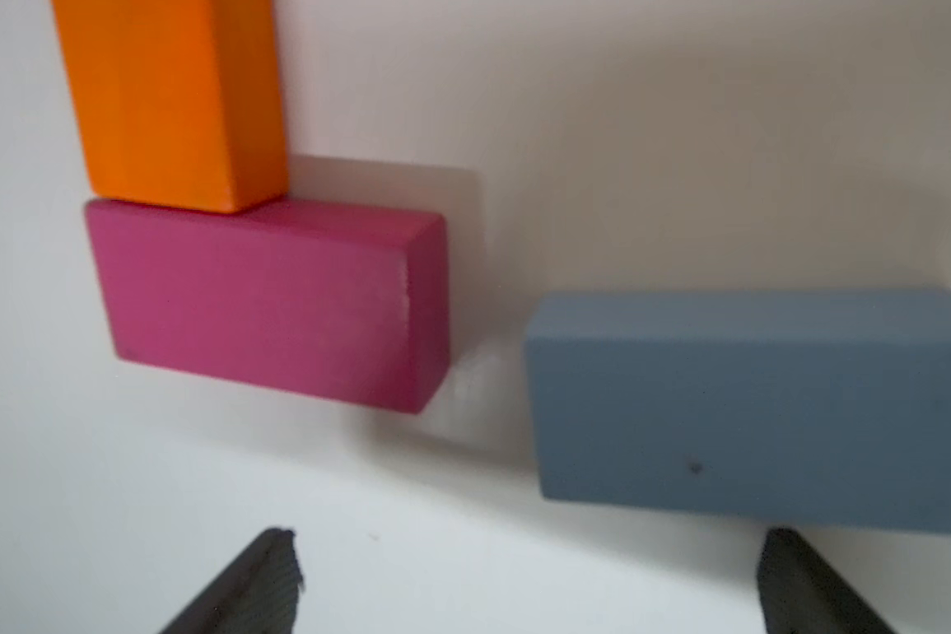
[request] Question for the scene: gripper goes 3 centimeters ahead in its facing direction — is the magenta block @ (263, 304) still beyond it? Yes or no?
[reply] No.
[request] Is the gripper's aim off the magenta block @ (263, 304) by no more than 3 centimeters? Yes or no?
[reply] No.
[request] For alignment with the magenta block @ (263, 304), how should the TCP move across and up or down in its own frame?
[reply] The gripper should go 4.4 centimeters to the left and 4.0 centimeters up.
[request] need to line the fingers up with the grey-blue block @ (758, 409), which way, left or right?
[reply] Easy: right.
